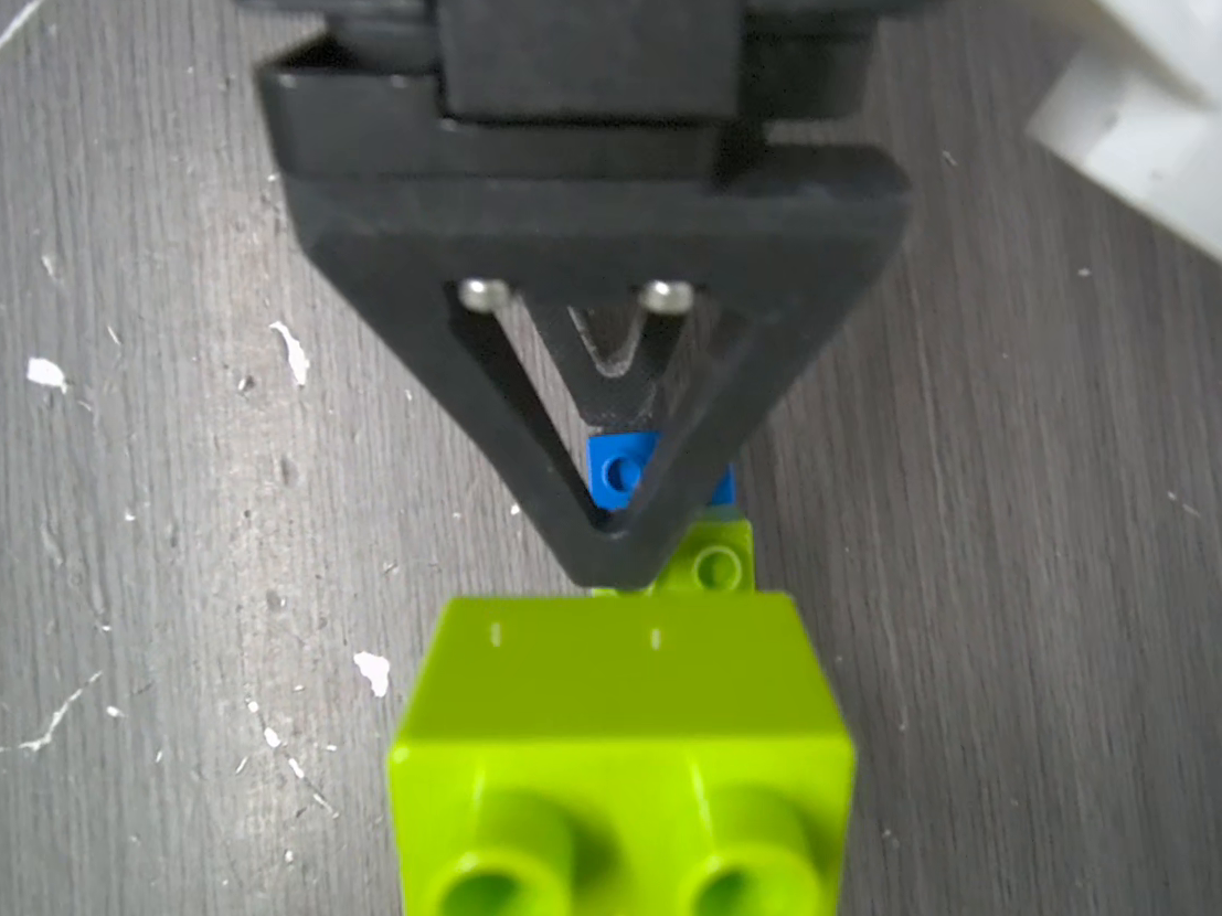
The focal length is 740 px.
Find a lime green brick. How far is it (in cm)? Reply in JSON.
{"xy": [622, 757], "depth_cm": 5.7}
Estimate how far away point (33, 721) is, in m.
0.18
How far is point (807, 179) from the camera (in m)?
0.08
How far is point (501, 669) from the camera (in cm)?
6.4
